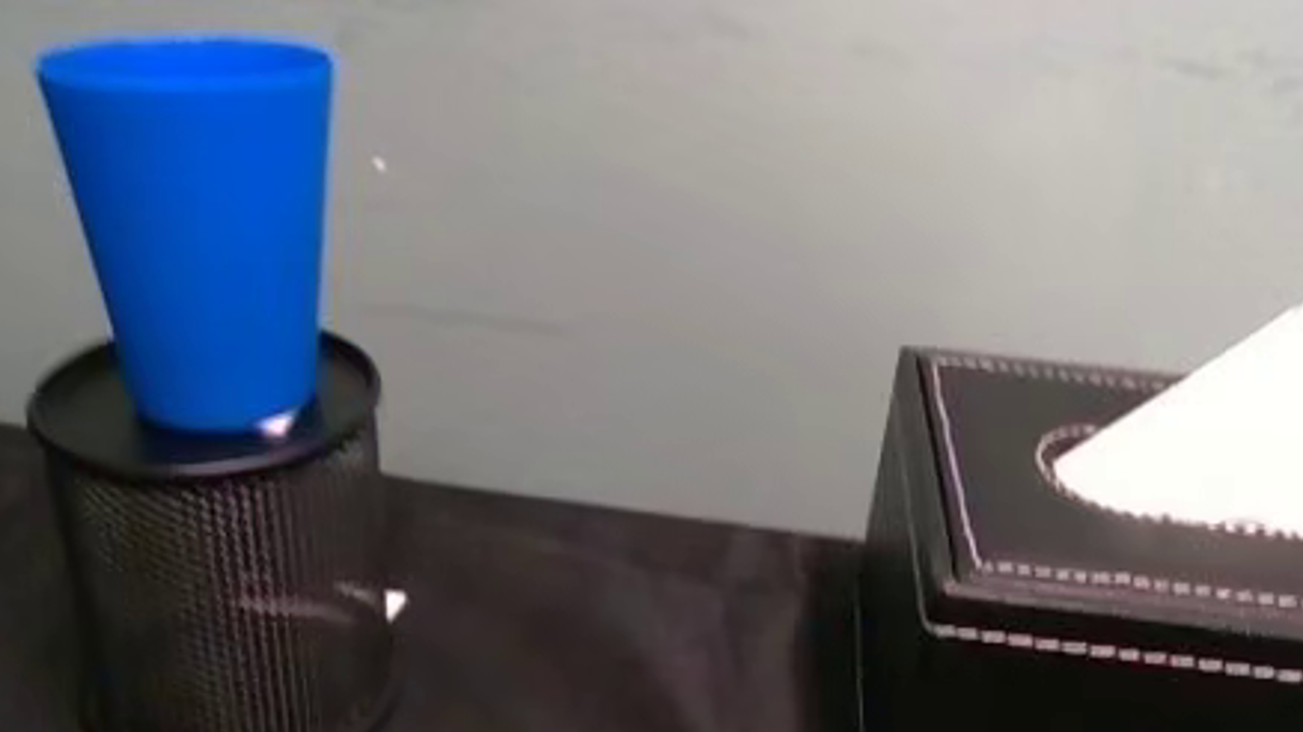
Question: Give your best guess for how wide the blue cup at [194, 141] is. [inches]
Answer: Maybe 2.0 inches.

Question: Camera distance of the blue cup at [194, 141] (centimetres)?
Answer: Around 23.6 centimetres.

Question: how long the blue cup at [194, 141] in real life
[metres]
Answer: I'd guess 0.095 metres.

